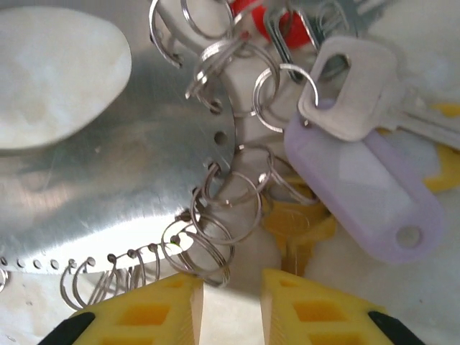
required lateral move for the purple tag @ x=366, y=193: right
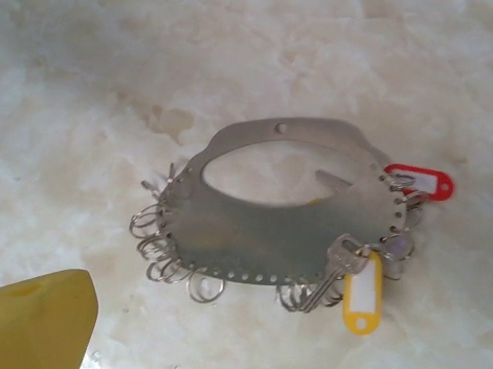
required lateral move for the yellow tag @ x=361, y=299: right
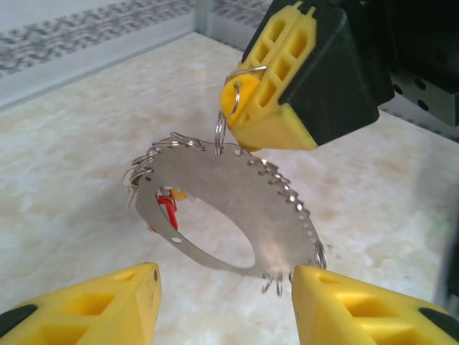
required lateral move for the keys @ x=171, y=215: left
